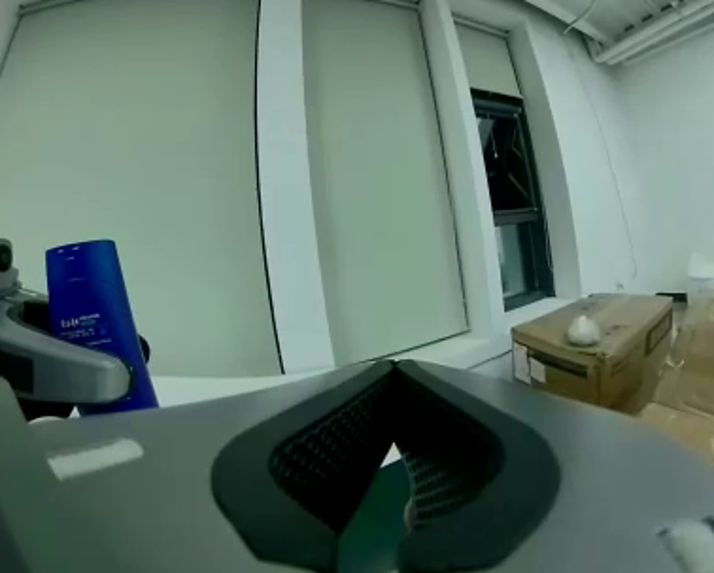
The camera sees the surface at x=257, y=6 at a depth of 1.0 m.
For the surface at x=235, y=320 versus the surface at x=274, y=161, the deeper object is the surface at x=235, y=320.
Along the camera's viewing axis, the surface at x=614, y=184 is 1.6 m out.
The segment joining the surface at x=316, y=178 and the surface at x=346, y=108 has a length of 0.4 m.
